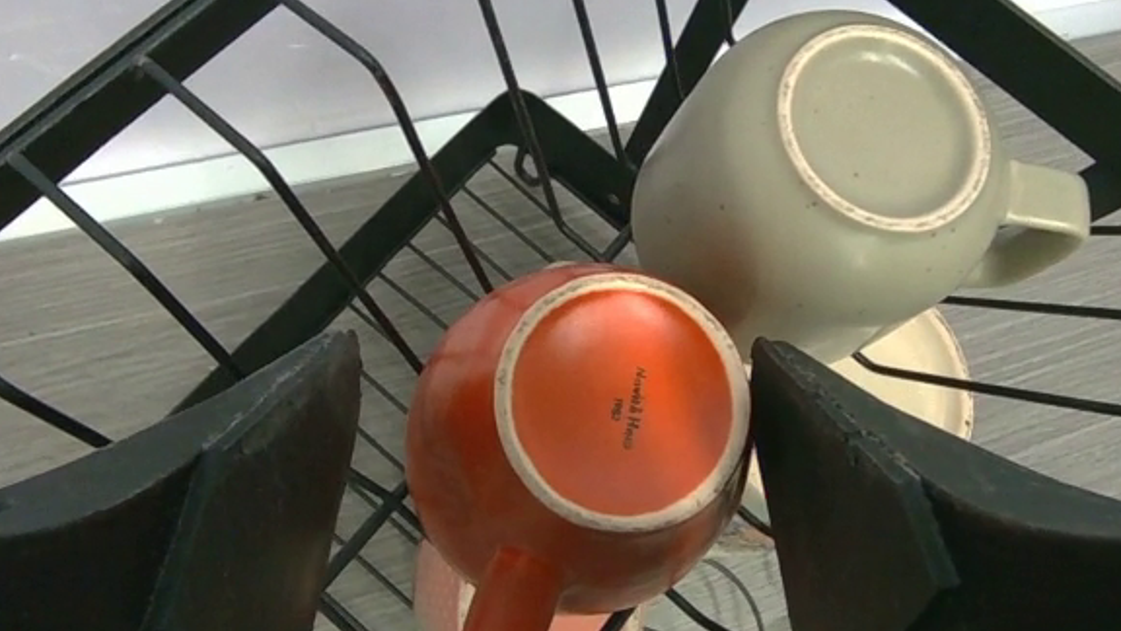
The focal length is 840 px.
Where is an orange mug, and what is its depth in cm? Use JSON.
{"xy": [580, 400], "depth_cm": 12.2}
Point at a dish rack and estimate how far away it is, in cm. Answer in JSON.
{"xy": [512, 195], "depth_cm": 38.9}
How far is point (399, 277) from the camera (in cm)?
37.1
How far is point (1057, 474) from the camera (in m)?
0.394
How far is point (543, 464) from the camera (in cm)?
11.8
